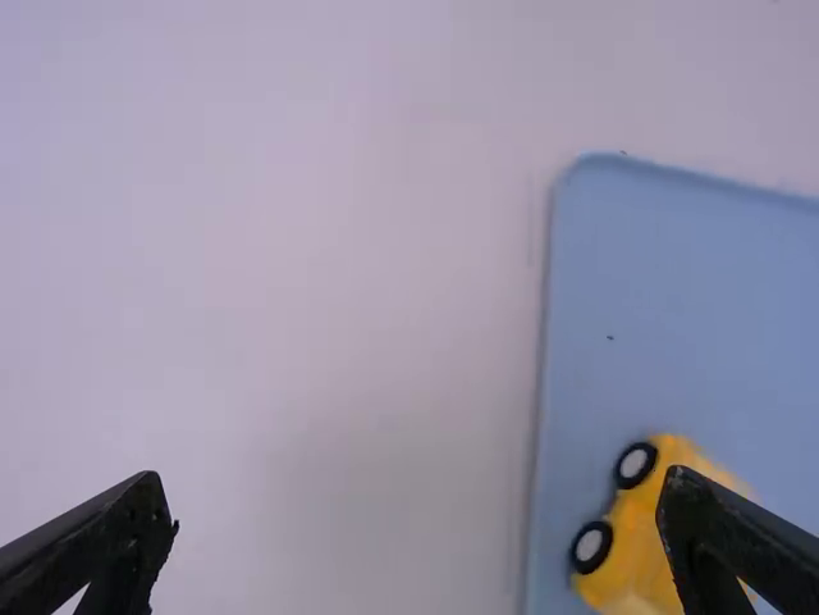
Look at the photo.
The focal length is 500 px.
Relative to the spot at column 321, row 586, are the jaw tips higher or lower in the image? higher
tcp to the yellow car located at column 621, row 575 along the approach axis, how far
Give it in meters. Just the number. 0.088
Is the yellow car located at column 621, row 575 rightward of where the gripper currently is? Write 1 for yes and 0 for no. 1
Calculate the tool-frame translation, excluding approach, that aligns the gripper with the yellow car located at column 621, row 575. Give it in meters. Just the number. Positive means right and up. (0.098, -0.142)
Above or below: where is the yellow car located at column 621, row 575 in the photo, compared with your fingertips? below
